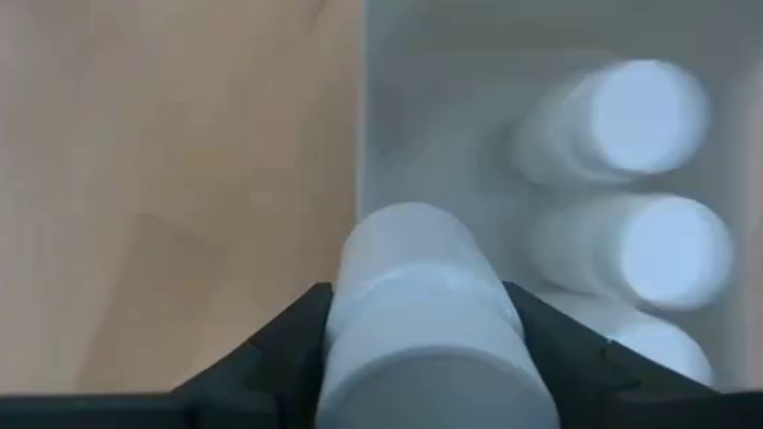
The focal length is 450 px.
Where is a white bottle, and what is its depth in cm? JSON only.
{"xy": [614, 130], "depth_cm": 13.6}
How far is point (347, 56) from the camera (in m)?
0.211
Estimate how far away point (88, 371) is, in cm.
21.2
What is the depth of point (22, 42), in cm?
20.7
